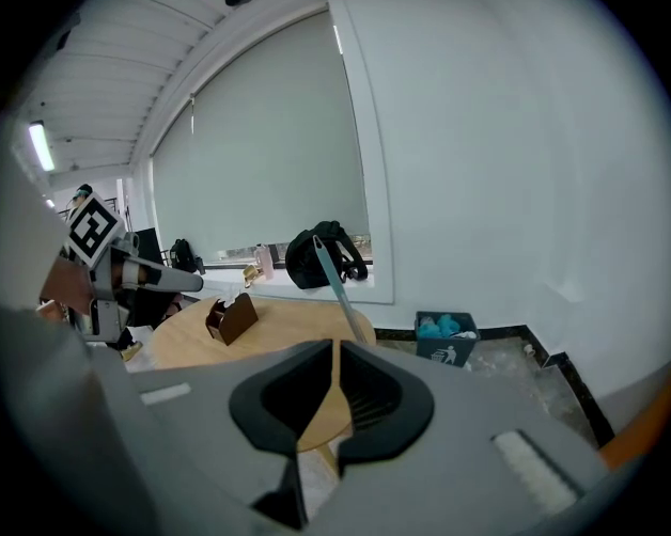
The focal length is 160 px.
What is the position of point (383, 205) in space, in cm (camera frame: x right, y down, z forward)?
(20.9, -27.5, 66.5)

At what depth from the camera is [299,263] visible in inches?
33.79

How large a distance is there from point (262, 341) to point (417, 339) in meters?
0.567

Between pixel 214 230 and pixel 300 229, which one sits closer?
pixel 300 229

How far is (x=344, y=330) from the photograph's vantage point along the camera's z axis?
1.498 feet

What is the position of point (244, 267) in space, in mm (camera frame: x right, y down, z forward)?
(-921, -1, 1507)

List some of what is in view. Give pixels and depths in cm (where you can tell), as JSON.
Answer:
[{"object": "broom handle", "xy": [336, 280]}, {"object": "small bin", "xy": [447, 340], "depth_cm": 52.1}]

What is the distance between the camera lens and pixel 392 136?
1.792 feet

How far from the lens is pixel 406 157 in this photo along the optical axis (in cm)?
56.3

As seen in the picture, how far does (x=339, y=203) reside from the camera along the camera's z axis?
0.937 meters

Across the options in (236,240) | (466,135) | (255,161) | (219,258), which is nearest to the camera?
(466,135)

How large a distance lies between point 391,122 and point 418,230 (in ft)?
1.616

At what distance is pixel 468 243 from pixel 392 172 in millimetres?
463

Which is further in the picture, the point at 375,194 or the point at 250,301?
the point at 375,194

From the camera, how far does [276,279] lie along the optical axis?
1.144 metres

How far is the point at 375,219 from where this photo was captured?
69.7 cm

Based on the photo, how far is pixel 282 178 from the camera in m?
0.978

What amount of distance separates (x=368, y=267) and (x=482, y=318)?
733 mm
